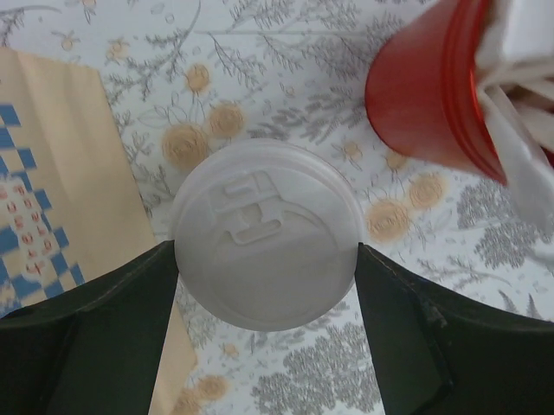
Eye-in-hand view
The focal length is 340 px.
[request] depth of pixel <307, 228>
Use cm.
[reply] about 13.9 centimetres
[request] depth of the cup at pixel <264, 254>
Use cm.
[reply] about 14.2 centimetres
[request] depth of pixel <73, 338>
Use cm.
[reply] about 6.8 centimetres
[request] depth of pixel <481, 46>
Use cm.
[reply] about 12.1 centimetres
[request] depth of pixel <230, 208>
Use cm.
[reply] about 13.7 centimetres
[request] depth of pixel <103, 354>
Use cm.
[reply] about 8.1 centimetres
